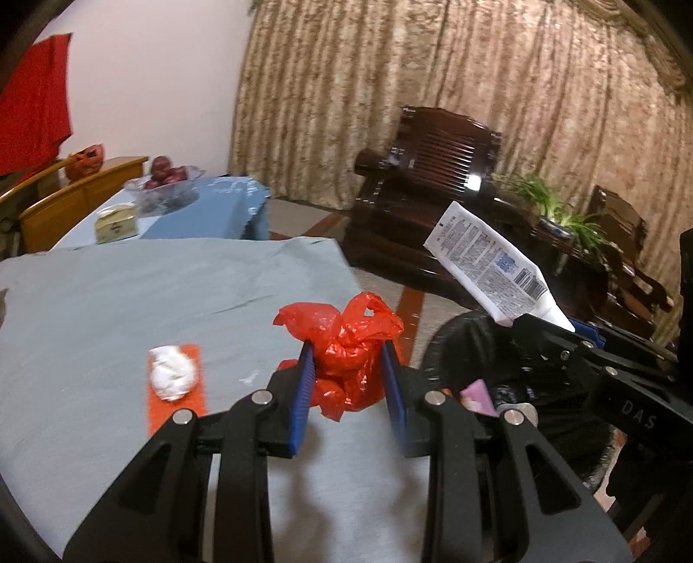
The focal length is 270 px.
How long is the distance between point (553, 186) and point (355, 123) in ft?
5.244

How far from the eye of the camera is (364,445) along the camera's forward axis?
8.61 inches

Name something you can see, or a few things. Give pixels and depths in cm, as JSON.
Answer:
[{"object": "white crumpled paper ball", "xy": [171, 373], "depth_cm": 19.5}, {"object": "fruit bowl", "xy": [167, 182], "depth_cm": 58.0}, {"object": "crumpled red plastic bag", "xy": [347, 342], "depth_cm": 11.1}, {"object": "black trash bag", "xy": [481, 347], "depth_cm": 38.1}, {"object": "grey-blue tablecloth", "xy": [130, 303], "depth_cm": 31.1}]

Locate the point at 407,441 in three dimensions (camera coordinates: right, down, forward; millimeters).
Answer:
(16, 43, 64)

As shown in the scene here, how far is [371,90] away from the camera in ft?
5.368

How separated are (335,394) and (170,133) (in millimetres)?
2215

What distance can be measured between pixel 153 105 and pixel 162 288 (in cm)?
181.4

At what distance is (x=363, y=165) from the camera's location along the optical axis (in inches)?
46.80

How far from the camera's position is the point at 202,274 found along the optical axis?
15.80 inches

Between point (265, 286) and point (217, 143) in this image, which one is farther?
point (217, 143)

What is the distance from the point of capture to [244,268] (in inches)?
16.86

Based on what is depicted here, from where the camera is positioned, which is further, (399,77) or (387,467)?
(399,77)

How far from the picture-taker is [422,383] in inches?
3.43

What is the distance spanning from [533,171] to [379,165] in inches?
48.26

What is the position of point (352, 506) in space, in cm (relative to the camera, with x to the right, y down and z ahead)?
(0.3, 18.9, 16.8)

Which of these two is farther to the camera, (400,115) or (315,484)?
(400,115)

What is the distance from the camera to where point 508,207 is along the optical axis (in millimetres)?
1017

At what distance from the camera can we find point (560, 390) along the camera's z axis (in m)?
0.315
